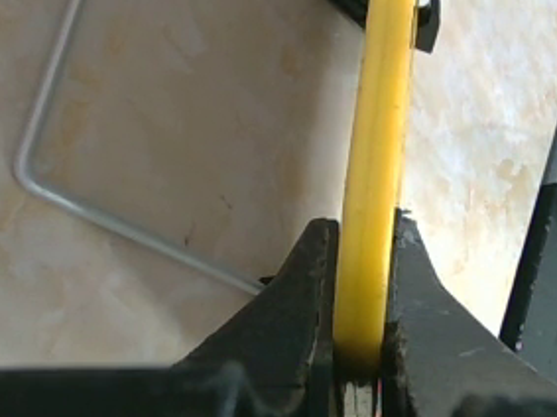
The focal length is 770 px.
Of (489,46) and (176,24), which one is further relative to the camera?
(489,46)

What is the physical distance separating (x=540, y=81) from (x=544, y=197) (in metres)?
0.092

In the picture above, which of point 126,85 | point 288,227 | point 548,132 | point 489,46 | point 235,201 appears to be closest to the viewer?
point 126,85

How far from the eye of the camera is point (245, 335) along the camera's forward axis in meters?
0.094

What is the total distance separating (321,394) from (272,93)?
0.726 feet

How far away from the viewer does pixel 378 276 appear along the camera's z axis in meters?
0.090

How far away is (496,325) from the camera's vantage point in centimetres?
42.8

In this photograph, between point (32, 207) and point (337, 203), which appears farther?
point (337, 203)

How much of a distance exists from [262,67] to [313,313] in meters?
0.206

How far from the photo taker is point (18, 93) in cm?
21.2

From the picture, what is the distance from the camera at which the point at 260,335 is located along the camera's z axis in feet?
0.308

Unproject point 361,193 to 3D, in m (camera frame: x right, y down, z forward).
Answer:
(0.010, -0.002, 0.090)

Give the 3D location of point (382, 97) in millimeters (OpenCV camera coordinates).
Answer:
(12, -13, 90)

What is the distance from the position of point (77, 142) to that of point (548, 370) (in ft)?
1.105

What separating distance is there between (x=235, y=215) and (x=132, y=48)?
0.067 metres

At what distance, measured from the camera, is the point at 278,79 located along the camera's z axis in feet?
0.993

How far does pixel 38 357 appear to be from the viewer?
208 mm

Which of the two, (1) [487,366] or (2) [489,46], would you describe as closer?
(1) [487,366]

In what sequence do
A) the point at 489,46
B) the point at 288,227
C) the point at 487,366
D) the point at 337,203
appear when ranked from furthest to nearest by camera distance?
the point at 489,46
the point at 337,203
the point at 288,227
the point at 487,366

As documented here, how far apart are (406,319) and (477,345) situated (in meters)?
0.011

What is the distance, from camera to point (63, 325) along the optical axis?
215 millimetres

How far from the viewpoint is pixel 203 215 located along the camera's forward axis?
260mm

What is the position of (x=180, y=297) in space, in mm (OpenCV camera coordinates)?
(-30, 28, 248)
